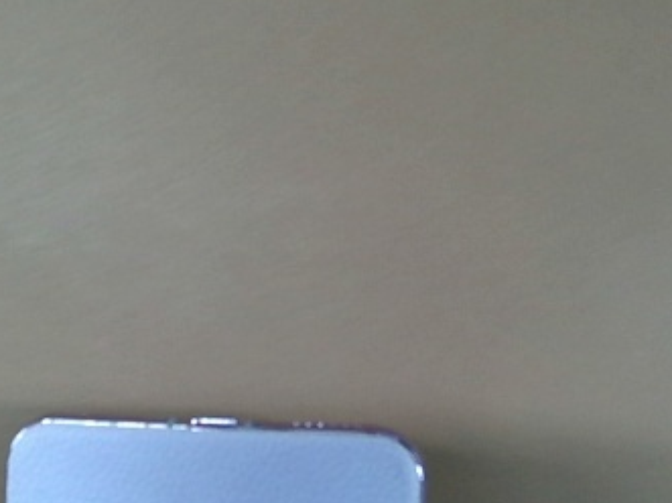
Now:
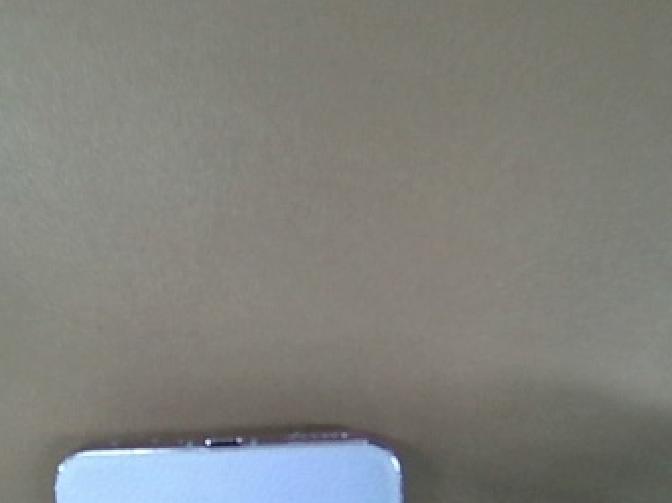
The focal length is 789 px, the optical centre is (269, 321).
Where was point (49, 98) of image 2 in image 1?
out of view
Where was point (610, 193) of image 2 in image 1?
out of view
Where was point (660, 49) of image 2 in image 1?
out of view
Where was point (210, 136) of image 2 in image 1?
out of view
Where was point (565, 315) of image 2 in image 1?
out of view
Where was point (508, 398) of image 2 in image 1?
out of view
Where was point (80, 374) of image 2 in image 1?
out of view
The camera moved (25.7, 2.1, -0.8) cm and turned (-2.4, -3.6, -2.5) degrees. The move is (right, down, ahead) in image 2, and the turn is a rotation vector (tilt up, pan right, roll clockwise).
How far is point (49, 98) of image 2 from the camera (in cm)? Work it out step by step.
Match in image 1: out of view, so can't triangulate
Estimated depth ≈ 18.0 cm
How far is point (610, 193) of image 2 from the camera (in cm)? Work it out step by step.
Match in image 1: out of view, so can't triangulate
Estimated depth ≈ 17.9 cm
